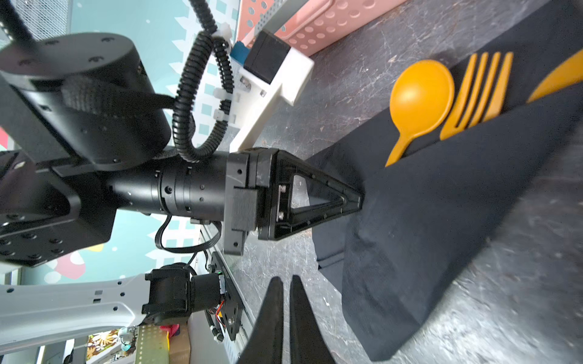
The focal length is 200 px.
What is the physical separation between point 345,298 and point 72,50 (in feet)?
0.81

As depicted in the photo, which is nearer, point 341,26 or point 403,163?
point 403,163

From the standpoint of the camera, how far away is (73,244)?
0.15 m

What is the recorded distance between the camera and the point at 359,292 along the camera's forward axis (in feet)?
0.55

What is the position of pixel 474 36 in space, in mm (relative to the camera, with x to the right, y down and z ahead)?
(116, -79, 125)

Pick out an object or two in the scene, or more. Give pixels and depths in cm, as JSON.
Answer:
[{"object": "napkin", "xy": [442, 220], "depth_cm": 12.7}, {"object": "utensils", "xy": [419, 98], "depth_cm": 13.3}]

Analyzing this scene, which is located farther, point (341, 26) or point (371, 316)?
point (341, 26)

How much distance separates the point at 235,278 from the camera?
40.2 cm

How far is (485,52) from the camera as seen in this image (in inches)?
4.73

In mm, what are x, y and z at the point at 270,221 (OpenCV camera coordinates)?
(-12, 34, 158)

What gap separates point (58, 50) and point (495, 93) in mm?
236

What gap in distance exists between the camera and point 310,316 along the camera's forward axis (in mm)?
69

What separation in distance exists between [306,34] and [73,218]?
247mm

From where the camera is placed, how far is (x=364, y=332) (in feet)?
0.53

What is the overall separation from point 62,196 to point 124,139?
0.07 m

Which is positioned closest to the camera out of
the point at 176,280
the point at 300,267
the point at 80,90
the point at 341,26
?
the point at 80,90

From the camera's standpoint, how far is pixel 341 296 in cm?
18.8

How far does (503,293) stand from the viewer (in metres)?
0.10
